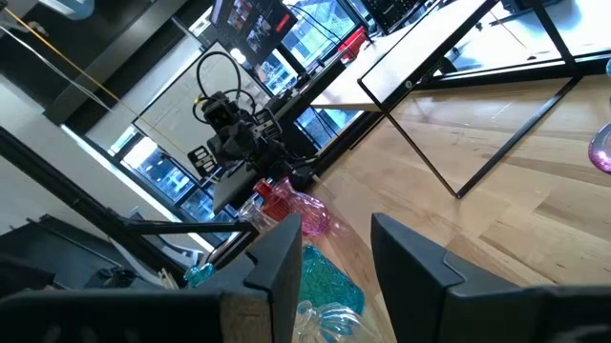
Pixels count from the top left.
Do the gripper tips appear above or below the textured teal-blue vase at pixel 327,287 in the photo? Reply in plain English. In the photo, the gripper tips are above the textured teal-blue vase at pixel 327,287.
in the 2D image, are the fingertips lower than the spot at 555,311 No.
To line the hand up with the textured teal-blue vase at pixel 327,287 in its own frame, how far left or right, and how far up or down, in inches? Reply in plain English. The gripper should go 0.3 inches right and 6.7 inches down.
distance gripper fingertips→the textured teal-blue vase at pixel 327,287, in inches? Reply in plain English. My estimate: 9.3 inches.
